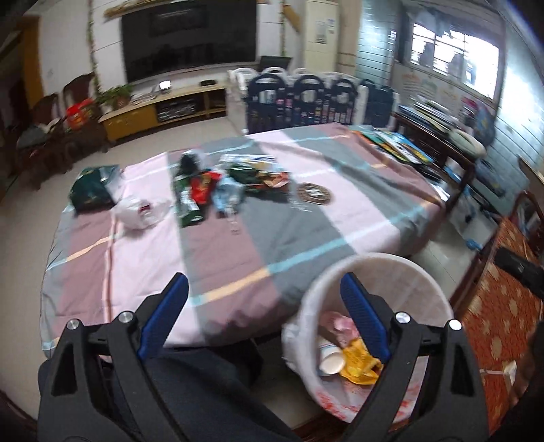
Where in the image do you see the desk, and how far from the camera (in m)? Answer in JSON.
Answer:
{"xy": [306, 245], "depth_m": 0.345}

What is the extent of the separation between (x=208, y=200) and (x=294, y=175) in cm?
21.1

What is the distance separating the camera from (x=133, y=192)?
0.450 meters

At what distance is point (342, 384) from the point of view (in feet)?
0.903

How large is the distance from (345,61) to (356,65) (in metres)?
0.184

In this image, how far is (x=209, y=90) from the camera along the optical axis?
1918mm

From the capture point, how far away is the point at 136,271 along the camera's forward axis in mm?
297

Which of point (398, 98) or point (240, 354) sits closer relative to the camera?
point (240, 354)

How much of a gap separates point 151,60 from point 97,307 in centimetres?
264.4

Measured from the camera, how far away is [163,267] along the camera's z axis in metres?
0.307

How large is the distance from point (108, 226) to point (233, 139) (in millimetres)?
459

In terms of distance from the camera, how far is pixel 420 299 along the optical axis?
282mm

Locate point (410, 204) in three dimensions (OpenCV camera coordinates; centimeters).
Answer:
(35.8, -3.5, 41.9)

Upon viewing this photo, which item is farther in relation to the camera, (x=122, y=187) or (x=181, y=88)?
(x=181, y=88)

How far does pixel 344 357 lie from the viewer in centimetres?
31.2

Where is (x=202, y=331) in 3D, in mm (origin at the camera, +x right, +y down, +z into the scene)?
(-82, 151, 242)

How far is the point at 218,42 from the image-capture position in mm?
1809

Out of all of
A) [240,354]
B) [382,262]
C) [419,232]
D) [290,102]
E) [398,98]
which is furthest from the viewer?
[398,98]
